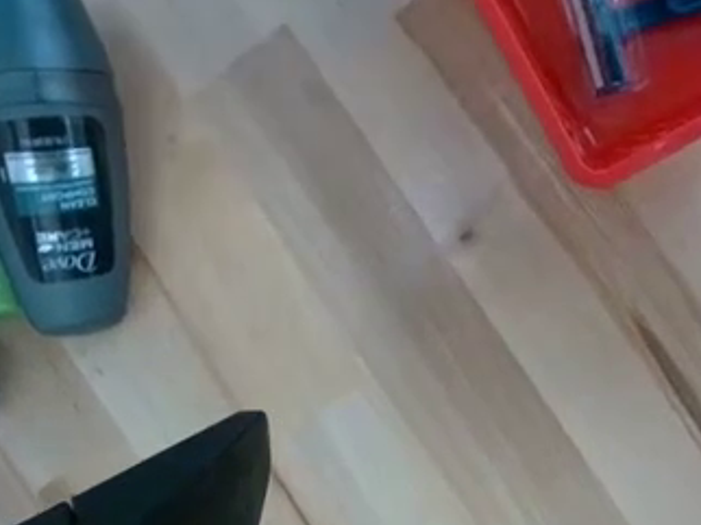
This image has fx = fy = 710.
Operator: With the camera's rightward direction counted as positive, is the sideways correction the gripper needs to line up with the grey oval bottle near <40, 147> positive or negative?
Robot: Negative.
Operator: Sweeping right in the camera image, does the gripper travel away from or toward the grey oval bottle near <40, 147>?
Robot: Away from.
